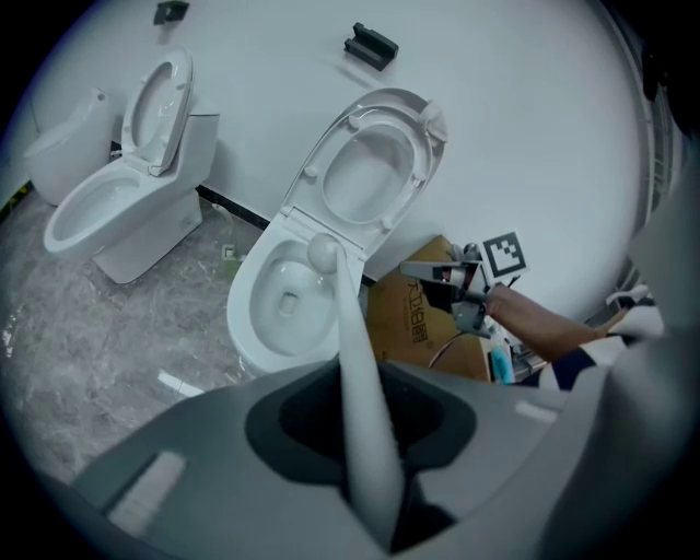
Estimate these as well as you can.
### Which is at a greater distance from the camera, the toilet brush at (356, 361) or the toilet bowl at (254, 328)?
The toilet bowl.

### depth from camera for point (419, 132)
About 35.6 cm.

### Give me the depth of point (372, 284).
About 123.4 cm.

